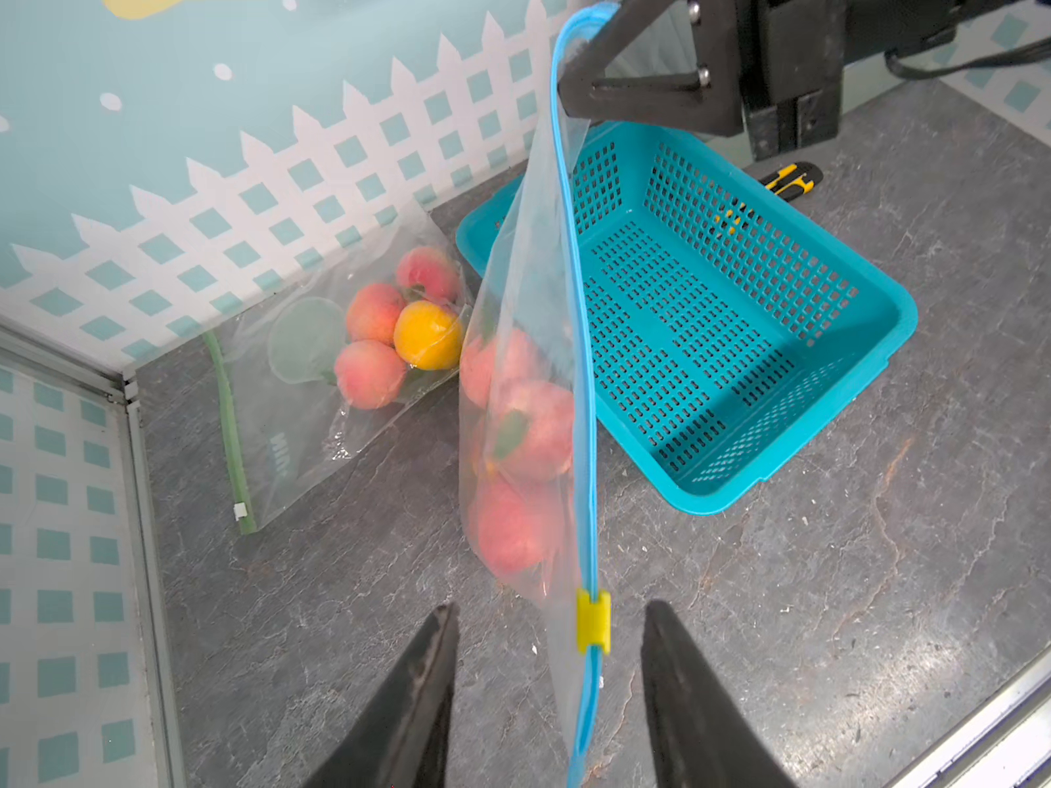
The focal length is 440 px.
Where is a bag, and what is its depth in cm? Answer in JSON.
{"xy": [311, 417], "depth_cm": 49.3}
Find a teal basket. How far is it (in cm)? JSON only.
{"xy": [749, 324], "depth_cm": 48.4}
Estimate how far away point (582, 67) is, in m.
0.189
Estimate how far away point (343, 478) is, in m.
0.468
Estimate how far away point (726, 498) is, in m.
0.312
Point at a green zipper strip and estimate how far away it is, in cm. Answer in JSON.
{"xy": [210, 337], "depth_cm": 55.3}
